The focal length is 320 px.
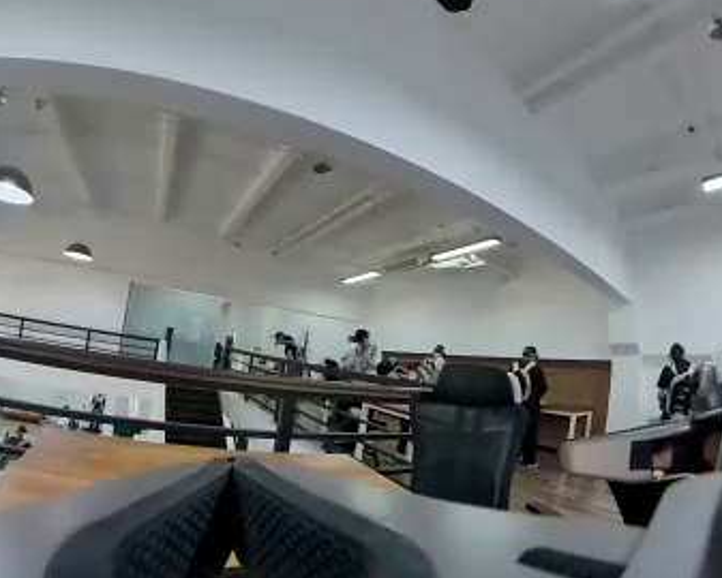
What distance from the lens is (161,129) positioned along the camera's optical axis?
3323mm

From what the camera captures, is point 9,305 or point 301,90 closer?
point 301,90

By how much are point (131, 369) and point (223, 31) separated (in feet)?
5.333

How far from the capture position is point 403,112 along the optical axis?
1835 millimetres

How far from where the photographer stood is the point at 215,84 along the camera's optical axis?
1172 mm

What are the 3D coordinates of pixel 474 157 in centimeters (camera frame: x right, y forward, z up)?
(77.3, 216.7, 84.1)

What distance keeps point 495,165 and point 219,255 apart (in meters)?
5.344

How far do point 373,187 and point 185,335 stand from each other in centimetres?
444.9

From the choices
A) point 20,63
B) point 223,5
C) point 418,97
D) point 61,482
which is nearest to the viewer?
point 61,482

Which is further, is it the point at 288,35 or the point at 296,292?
the point at 296,292

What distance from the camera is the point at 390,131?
173.0 cm

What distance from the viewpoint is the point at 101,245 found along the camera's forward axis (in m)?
4.666

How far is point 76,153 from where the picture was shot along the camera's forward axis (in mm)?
3184

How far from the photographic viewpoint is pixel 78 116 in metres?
2.657

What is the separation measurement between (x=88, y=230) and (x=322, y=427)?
542.4 cm

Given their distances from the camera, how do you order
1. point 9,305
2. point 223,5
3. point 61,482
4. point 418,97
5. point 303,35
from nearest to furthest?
1. point 61,482
2. point 223,5
3. point 303,35
4. point 418,97
5. point 9,305

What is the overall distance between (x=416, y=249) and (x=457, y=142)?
418.2 centimetres

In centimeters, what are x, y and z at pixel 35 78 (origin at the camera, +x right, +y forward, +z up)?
(-128.1, 77.6, 99.6)

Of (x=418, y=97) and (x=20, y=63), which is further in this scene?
(x=418, y=97)

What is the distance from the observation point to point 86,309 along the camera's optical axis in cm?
443.5

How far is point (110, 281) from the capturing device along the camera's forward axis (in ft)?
15.662

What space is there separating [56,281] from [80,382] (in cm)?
199.9

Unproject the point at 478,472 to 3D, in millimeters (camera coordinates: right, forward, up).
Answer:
(535, 1310, -736)
